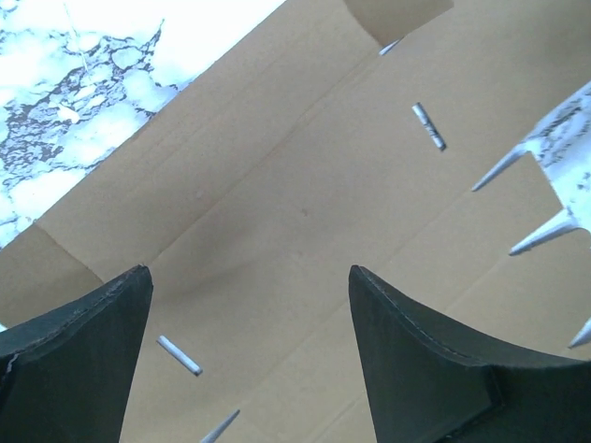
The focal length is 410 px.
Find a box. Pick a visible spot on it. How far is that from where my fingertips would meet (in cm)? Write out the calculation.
Where the fingertips would meet: at (248, 275), depth ≈ 14.9 cm
Box: at (285, 180), depth ≈ 20.2 cm
Forward = object depth − fingertip depth = 20.2 − 14.9 = 5.3 cm
Right of the fingertips ≈ 1.6 cm
Down from the fingertips ≈ -4.0 cm
Total distance = √(forward² + right² + down²) = √(5.3² + 1.6² + (-4.0)²) = 6.8 cm
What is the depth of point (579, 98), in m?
0.233
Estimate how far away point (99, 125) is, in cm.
17.8
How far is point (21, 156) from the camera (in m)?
0.173
